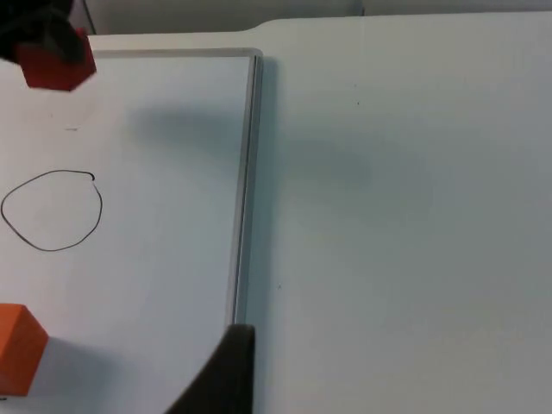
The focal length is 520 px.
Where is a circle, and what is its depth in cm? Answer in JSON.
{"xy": [52, 210], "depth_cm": 50.1}
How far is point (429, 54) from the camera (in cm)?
64.7
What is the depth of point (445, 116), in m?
0.570
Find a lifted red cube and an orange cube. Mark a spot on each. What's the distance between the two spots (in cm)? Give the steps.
Lifted red cube: at (53, 65), depth ≈ 49.9 cm
Orange cube: at (17, 344), depth ≈ 37.0 cm
Offset in the image plane ≈ 23.5 cm
Depth offset = 49.9 − 37.0 = 12.9 cm
Distance = √(offset in the image plane² + depth offset²) = √(23.5² + 12.9²) = 26.8 cm
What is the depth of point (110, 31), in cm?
78.4
